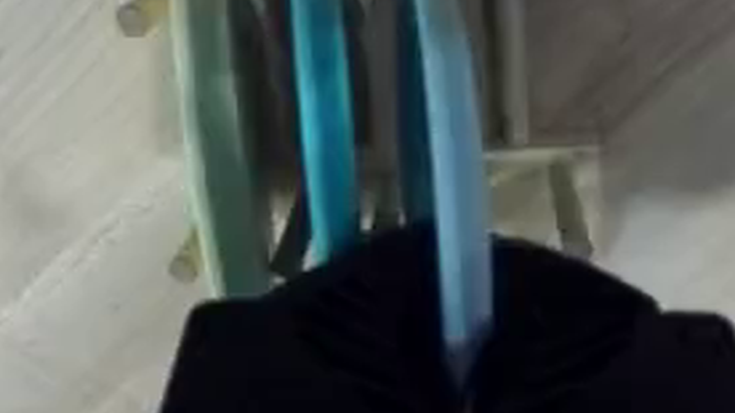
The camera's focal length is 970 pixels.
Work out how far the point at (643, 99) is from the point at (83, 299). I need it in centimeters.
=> approximately 20 centimeters
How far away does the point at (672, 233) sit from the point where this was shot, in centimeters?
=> approximately 31 centimeters
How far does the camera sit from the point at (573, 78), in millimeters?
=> approximately 296 millimeters
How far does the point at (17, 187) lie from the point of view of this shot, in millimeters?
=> approximately 328 millimeters
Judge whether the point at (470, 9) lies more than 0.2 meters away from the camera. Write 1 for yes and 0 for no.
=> 1
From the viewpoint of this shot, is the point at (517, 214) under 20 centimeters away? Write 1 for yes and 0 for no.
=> 0
